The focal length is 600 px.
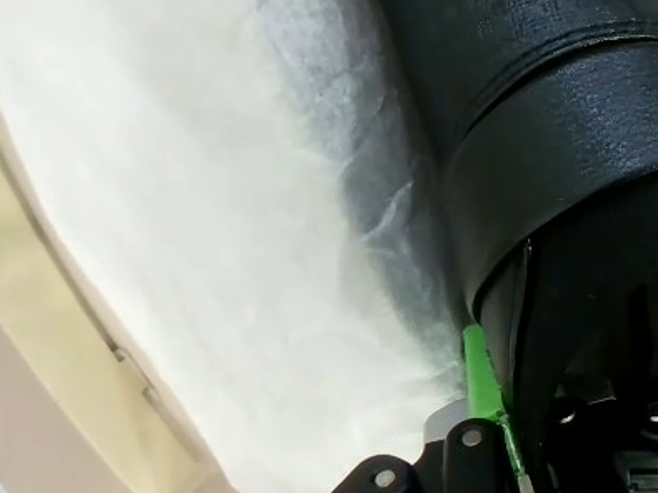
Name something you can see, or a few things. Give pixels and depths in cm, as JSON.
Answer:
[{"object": "shoe", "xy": [553, 9], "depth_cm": 8.9}]

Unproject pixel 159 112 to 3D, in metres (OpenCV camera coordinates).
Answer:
(-0.046, -0.035, 0.156)

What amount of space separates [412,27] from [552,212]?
0.047 m

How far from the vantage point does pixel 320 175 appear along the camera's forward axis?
0.135 metres

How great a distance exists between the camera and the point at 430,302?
0.148 metres

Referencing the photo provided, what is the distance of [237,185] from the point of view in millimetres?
154

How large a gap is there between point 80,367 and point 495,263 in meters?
0.268

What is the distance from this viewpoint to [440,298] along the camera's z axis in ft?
0.483

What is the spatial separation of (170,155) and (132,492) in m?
0.241

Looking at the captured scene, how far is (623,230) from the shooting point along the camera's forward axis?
80 mm

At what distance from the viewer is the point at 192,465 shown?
35.8cm

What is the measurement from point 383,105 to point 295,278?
55mm

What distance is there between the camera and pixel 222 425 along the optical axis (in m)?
0.266

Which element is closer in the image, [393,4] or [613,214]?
[613,214]

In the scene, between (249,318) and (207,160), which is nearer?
(207,160)

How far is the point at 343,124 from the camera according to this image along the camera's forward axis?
12.9 centimetres

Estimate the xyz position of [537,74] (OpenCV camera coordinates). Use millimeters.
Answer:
(33, -27, 90)

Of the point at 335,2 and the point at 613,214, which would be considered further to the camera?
the point at 335,2
